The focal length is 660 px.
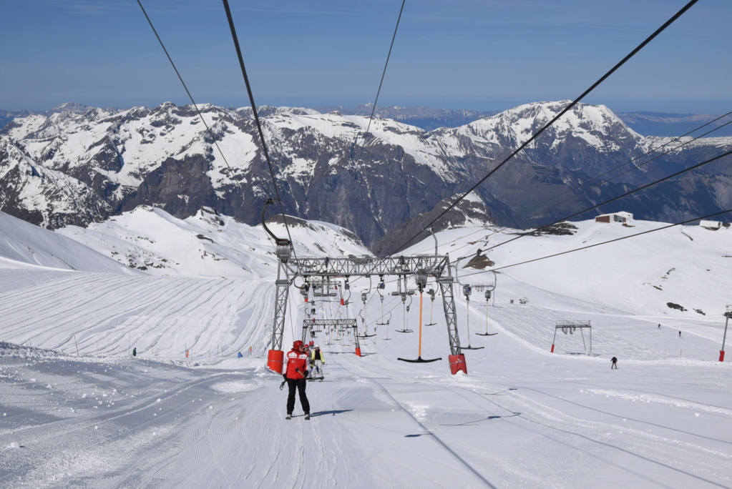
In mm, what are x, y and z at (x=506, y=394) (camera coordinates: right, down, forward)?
(4289, 4583, 20188)

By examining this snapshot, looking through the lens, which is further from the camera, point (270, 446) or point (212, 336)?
point (212, 336)

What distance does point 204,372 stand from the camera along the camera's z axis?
26.4 m

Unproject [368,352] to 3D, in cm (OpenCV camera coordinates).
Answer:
(19, 952, 5862)

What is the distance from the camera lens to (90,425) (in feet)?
39.4

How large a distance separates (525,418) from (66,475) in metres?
10.2

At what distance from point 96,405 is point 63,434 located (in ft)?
11.8

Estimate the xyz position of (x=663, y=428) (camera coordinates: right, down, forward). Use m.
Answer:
(6.33, 3.92, 14.12)

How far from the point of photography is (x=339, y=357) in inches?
2125

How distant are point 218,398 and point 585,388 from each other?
41.4ft

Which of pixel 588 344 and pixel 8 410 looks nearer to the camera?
pixel 8 410

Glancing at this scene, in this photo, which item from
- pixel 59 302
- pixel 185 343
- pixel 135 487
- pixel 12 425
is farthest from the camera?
pixel 59 302

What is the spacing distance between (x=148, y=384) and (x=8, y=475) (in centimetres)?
1130

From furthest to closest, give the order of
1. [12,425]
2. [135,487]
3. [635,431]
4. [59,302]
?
[59,302] → [635,431] → [12,425] → [135,487]

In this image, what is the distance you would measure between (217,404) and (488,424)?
23.0ft

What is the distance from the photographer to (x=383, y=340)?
67.5 m

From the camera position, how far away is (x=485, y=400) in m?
18.5

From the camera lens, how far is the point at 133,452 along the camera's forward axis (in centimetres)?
1023

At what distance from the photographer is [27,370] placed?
53.8ft

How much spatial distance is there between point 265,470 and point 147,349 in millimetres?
55083

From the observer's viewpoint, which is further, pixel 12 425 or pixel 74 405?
pixel 74 405

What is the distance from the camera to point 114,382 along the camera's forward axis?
1825cm

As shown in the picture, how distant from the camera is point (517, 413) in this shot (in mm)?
16250
